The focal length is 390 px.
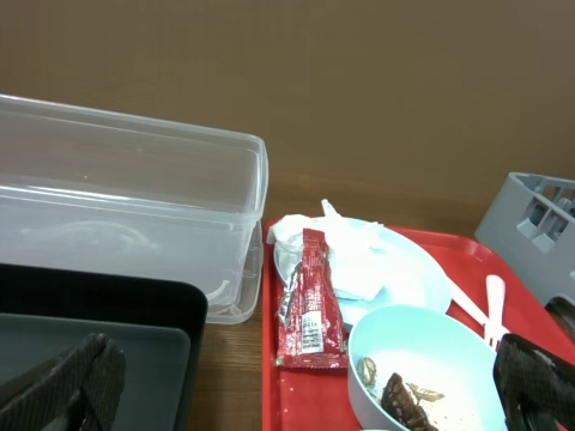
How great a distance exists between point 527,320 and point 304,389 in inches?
10.52

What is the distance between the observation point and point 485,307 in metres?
0.404

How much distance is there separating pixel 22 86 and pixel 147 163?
0.834ft

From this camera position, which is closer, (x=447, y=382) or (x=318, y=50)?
(x=447, y=382)

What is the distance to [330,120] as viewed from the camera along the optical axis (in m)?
0.589

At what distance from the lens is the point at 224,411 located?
10.37 inches

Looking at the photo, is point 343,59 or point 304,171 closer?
point 343,59

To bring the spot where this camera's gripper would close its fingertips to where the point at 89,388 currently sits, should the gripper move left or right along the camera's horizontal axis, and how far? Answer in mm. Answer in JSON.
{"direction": "left", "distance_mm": 47}

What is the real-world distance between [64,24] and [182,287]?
415 mm

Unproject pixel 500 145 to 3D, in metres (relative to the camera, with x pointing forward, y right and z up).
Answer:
(0.627, 0.355, 0.117)

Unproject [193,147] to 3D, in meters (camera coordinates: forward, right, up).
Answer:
(0.430, -0.102, 0.074)

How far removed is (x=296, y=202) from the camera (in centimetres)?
54.1

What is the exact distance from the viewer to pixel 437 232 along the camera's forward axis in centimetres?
50.1

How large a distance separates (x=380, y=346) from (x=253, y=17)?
0.436 m

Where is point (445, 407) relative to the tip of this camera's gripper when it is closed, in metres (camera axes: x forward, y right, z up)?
(0.172, 0.107, -0.102)

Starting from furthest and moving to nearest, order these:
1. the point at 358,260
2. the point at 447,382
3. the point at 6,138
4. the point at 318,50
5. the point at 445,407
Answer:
the point at 318,50 → the point at 6,138 → the point at 358,260 → the point at 447,382 → the point at 445,407

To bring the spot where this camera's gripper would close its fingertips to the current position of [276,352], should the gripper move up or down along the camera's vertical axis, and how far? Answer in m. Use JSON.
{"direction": "down", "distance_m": 0.075}

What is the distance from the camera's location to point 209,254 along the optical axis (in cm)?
30.9

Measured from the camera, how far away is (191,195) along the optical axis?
464 mm

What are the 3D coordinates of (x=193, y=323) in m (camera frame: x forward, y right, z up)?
(0.306, -0.073, -0.084)

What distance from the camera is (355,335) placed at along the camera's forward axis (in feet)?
0.936

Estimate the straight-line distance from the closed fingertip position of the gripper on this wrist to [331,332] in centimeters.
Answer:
21.8

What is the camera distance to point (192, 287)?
0.969 ft

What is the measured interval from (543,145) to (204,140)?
0.565m

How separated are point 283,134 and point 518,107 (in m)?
0.376

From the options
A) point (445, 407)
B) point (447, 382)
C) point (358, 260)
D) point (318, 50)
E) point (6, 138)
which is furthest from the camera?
point (318, 50)
